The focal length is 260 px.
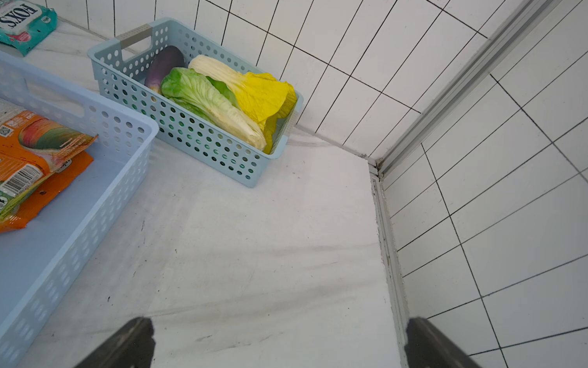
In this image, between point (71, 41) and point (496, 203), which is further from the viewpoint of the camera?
point (71, 41)

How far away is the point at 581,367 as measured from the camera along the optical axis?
279mm

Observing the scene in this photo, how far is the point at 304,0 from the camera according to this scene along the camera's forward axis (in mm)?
461

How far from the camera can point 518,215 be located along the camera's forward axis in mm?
375

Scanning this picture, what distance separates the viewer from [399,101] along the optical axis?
57.1cm

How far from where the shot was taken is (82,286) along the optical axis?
0.259 meters

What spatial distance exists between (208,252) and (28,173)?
20.5 centimetres

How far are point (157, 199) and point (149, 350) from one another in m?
0.295

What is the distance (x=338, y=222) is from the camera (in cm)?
47.8

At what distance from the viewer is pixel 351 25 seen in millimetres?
482

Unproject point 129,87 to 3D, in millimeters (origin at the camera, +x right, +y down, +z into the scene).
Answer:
(-231, -126, 354)

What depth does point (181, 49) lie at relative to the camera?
1.665 ft

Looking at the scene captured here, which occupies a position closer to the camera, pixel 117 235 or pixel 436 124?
pixel 117 235

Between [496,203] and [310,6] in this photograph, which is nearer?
[496,203]

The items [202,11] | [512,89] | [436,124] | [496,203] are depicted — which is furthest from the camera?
[436,124]

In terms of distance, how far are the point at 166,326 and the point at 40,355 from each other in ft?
0.337

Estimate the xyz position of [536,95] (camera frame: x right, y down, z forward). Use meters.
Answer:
(0.351, -0.119, 0.400)

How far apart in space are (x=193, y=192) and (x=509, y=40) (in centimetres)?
55.8

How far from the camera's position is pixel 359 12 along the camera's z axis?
0.466 metres

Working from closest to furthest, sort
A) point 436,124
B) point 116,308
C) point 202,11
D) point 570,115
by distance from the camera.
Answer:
point 116,308 → point 570,115 → point 202,11 → point 436,124

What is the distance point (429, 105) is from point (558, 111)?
222 millimetres

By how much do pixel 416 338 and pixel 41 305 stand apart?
274 mm

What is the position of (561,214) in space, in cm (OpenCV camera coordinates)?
(31.8, 3.3, 33.1)
